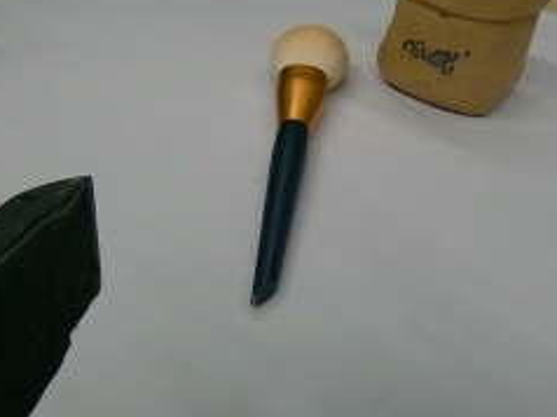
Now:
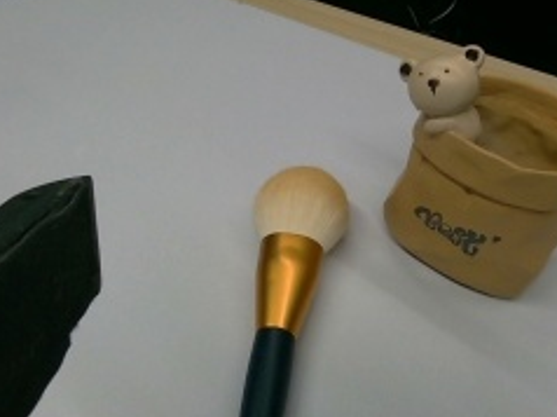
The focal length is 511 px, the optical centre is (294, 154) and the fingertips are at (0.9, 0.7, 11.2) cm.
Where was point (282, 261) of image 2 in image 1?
[297, 79]
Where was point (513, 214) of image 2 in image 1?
[480, 27]
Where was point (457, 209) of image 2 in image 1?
[435, 33]
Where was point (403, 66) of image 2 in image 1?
out of view
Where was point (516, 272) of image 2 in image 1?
[485, 86]
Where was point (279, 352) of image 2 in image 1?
[296, 138]
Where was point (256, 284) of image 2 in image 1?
[275, 101]
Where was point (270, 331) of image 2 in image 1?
[289, 122]
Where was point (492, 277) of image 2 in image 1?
[466, 94]
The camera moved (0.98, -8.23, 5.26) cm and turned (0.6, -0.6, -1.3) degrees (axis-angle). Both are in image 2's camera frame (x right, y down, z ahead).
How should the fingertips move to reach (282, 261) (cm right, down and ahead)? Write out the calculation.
In image 1: (297, 79)
Lens distortion: small
With the camera's turn undone = (297, 79) rotated by (-0.6, 0.6, 1.3) degrees = (304, 85)
Disparity in y = 85 − 261 = -176 px
Pixels from centre = 85 − 154 = -69 px
Depth = (focal length × move down − pixels from centre × move ahead) / disparity = (511 × (-8.23) − (-69) × 5.26) / (-176) = (-4205.53 − (-362.94)) / (-176) = -3842.59 / (-176) = 21.8 cm
Right of the camera = (x − centre x) × depth / focal length = (282 − 294) × 21.8 / 511 = -0.5 cm
Down from the camera = (y − centre y) × depth / focal length = (261 − 154) × 21.8 / 511 = 4.6 cm
From the fingertips = (right, down, depth) − fingertips = (-0.5, 4.6, 21.8) − (0.9, 0.7, 11.2) = (-1.4, 3.9, 10.6) cm
Between the fingers? no
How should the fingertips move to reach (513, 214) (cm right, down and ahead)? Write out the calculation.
In image 1: (480, 27)
Lens distortion: small
With the camera's turn undone = (480, 27) rotated by (-0.6, 0.6, 1.3) degrees = (488, 36)
Disparity in y = 36 − 214 = -178 px
Pixels from centre = 36 − 154 = -118 px
Depth = (focal length × move down − pixels from centre × move ahead) / disparity = (511 × (-8.23) − (-118) × 5.26) / (-178) = (-4205.53 − (-620.68)) / (-178) = -3584.85 / (-178) = 20.1 cm
Right of the camera = (x − centre x) × depth / focal length = (513 − 294) × 20.1 / 511 = 8.6 cm
Down from the camera = (y − centre y) × depth / focal length = (214 − 154) × 20.1 / 511 = 2.4 cm
From the fingertips = (right, down, depth) − fingertips = (8.6, 2.4, 20.1) − (0.9, 0.7, 11.2) = (7.7, 1.7, 8.9) cm
Between the fingers? no
